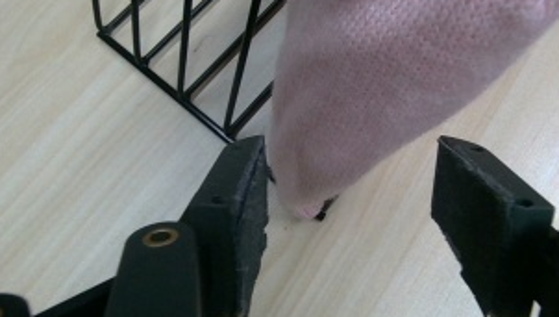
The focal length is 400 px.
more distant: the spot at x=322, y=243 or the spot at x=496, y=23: The spot at x=322, y=243.
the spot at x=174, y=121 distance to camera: 22.2 cm.
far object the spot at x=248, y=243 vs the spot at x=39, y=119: The spot at x=39, y=119.
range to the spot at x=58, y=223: 21.4 cm.
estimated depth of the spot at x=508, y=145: 20.5 cm.
